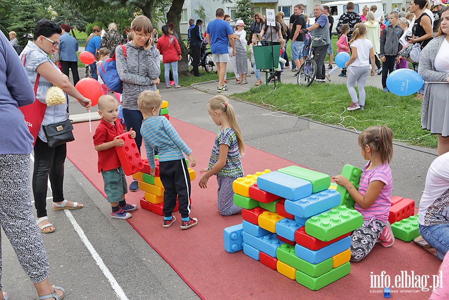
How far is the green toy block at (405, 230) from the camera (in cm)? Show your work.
Opposite edges: (393, 233), (418, 223)
Actual size ≈ 25.7 cm
Size in pixels = √((418 - 393)² + (233 - 223)²) = 27 px
Focal length ≈ 420 px
Distance = focal length × actual size / size in pixels = 420 × 25.7 / 27 = 399.8 cm
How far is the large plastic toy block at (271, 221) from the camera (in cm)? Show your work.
Opposite edges: (258, 224), (283, 217)
Actual size ≈ 22.4 cm
Size in pixels = √((283 - 258)² + (224 - 217)²) = 26 px
Distance = focal length × actual size / size in pixels = 420 × 22.4 / 26 = 361.8 cm
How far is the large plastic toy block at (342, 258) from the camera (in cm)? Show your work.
Opposite edges: (333, 262), (351, 254)
Actual size ≈ 16.2 cm
Size in pixels = √((351 - 333)² + (262 - 254)²) = 20 px
Distance = focal length × actual size / size in pixels = 420 × 16.2 / 20 = 340.2 cm
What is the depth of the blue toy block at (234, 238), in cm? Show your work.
Opposite edges: (233, 225), (233, 252)
Actual size ≈ 25.1 cm
Size in pixels = 252 - 225 = 27 px
Distance = focal length × actual size / size in pixels = 420 × 25.1 / 27 = 390.4 cm
